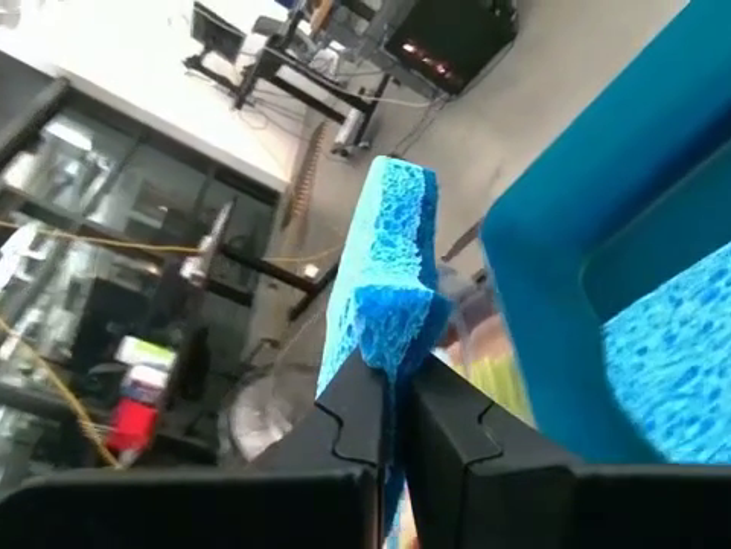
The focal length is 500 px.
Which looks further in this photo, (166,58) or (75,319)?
(166,58)

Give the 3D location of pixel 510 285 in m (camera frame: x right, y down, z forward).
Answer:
(0.069, 0.005, 0.238)

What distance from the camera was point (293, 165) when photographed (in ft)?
15.950

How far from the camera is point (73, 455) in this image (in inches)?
117.53

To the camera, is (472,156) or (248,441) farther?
(472,156)

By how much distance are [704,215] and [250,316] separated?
13.659 ft

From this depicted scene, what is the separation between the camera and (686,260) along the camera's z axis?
0.749 ft

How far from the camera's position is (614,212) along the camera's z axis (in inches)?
10.25

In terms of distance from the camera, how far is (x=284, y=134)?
4618 mm

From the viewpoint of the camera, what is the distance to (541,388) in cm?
19.3

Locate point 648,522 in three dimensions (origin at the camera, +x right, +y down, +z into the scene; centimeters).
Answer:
(2.1, 1.8, 3.7)

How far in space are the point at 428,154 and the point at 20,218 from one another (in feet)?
10.000

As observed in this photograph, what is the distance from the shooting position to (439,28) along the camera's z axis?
236.6 cm

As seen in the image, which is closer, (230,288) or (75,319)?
(75,319)

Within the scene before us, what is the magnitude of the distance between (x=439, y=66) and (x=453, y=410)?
2681 mm

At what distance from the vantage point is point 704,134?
233mm

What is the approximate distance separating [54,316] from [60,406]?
705 mm

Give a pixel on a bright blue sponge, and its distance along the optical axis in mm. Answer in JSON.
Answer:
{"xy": [386, 281], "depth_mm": 93}
